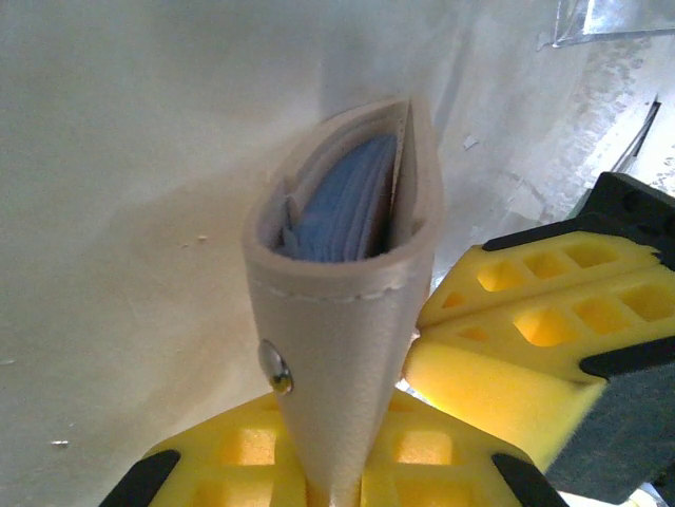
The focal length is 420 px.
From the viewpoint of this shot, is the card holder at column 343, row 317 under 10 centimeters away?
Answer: Yes.
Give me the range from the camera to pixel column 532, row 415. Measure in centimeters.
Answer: 8.4 centimeters.
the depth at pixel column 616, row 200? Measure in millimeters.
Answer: 131 millimeters.
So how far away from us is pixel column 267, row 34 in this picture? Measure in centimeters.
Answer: 6.6 centimeters.
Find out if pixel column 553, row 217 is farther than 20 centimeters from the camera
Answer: Yes.
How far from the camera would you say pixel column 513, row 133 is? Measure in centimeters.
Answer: 17.3 centimeters.
